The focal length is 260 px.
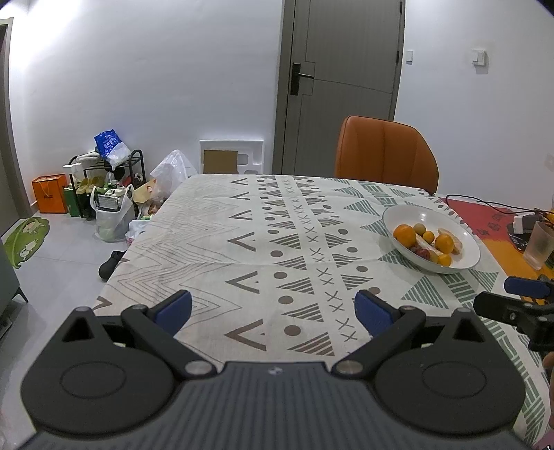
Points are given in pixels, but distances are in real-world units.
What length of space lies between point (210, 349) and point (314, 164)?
5.846ft

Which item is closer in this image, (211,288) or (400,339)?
(400,339)

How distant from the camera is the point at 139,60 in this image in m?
1.346

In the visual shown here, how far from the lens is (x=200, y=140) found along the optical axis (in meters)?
1.713

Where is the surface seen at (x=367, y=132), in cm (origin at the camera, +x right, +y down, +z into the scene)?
(34.7, -36.7, 86.6)

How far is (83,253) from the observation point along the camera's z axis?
141.3cm

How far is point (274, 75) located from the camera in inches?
59.61

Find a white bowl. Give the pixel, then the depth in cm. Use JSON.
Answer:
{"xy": [412, 215], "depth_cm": 47.6}

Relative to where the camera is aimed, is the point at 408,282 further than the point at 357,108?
No

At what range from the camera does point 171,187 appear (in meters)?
1.649

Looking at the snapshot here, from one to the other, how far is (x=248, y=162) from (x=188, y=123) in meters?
0.529

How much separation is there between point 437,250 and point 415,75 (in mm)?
1572

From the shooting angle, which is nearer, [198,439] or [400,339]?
[198,439]

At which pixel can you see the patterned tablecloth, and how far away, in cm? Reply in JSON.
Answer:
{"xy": [263, 242], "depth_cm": 40.4}

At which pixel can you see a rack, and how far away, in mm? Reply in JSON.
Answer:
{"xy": [72, 186], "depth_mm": 1587}

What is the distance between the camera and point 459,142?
103.5 centimetres

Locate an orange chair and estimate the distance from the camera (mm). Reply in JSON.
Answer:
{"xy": [384, 152], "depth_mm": 917}

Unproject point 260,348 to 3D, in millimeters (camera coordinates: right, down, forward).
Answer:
(-15, 123, 250)

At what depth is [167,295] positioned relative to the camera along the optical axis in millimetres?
297

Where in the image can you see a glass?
(538, 244)

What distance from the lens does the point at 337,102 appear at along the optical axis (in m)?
1.631

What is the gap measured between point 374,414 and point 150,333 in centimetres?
7.0
